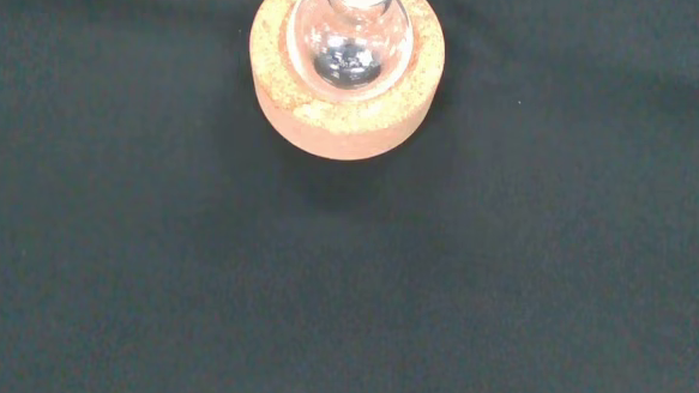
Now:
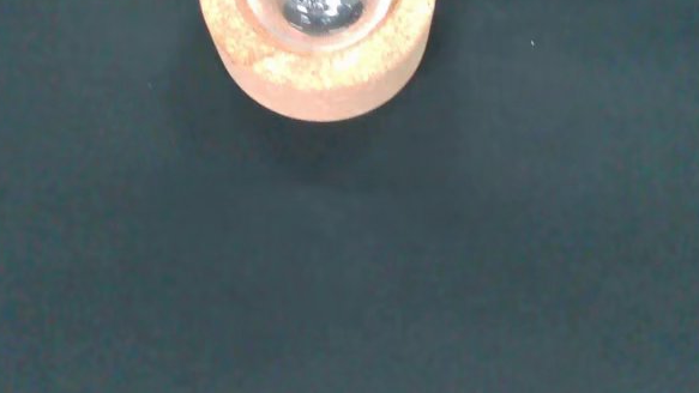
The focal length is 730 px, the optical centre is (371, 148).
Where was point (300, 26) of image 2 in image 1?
[331, 81]
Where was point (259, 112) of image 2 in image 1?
[291, 150]
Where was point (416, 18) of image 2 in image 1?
[428, 78]
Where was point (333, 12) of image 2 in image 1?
[359, 70]
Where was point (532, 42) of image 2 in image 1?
[520, 102]
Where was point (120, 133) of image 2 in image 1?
[173, 163]
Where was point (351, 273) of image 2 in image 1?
[366, 289]
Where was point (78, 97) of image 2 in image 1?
[138, 131]
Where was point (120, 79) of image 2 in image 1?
[174, 118]
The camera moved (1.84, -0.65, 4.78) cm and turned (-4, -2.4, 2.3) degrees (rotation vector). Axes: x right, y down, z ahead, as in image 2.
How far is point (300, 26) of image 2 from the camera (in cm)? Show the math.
Match in image 1: (331, 81)
Lens distortion: small
With the camera's turn undone = (331, 81) rotated by (4, 2.4, -2.3) degrees = (358, 30)
Shift in x = 358 - 300 = 58 px
Pixels from centre = 358 - 371 = -13 px
Depth = (focal length · move right - pixels from centre · move ahead) / shift = (730 · 1.84 - (-13) · 4.78) / 58 = (1343.2 - (-62.14)) / 58 = 1405.34 / 58 = 24.2 cm
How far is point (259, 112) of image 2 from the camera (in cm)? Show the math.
Match in image 1: (291, 150)
Lens distortion: small
With the camera's turn undone = (291, 150) rotated by (4, 2.4, -2.3) degrees = (321, 102)
Shift in x = 321 - 259 = 62 px
Pixels from centre = 321 - 371 = -50 px
Depth = (focal length · move right - pixels from centre · move ahead) / shift = (730 · 1.84 - (-50) · 4.78) / 62 = (1343.2 - (-239)) / 62 = 1582.2 / 62 = 25.5 cm
